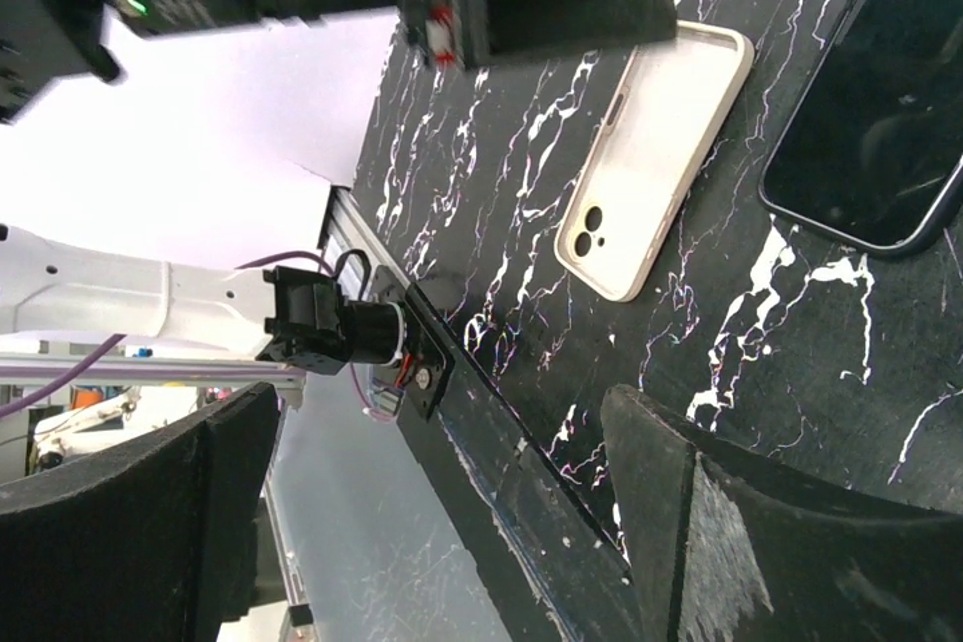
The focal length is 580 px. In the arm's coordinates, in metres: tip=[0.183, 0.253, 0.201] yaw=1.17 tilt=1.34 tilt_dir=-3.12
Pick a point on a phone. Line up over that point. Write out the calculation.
Phone: at (914, 103)
Where the gripper would land: (823, 415)
Error right in the image ≈ 0.057 m
Error up in the image ≈ 0.111 m
Image right, in the arm's axes = (cos(yaw), sin(yaw)) = (cos(1.17), sin(1.17)) = (0.390, 0.921)
Image up, in the arm's axes = (-sin(yaw), cos(yaw)) = (-0.921, 0.390)
Move = error right × image right + error up × image up = 0.057 × (0.390, 0.921) + 0.111 × (-0.921, 0.390) = (-0.080, 0.096) m
New position = tip + move = (0.183, 0.253) + (-0.080, 0.096) = (0.103, 0.349) m
Distance to move = √((-0.080)² + 0.096²) = 0.125 m
Lined up already (within 0.02 m)? 0.125 ≥ 0.02, so no
